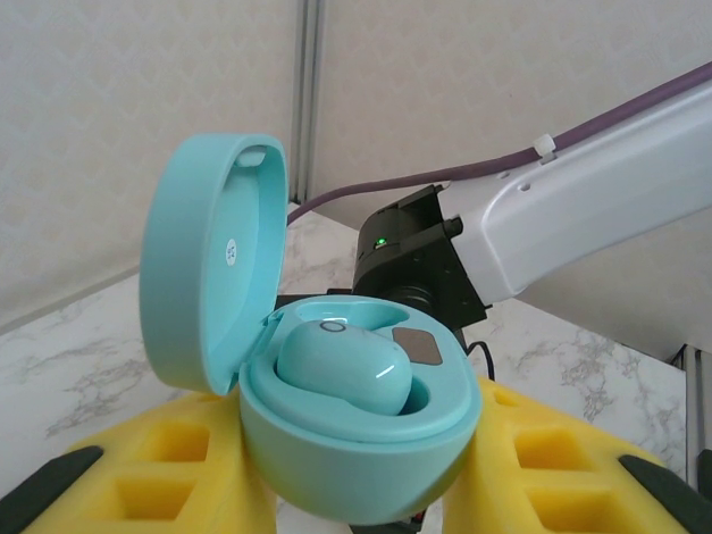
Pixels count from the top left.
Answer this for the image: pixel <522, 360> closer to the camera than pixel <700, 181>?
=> nope
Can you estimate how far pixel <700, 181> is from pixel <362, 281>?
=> Looks like 0.162 meters.
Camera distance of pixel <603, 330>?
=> It's roughly 0.714 meters from the lens.
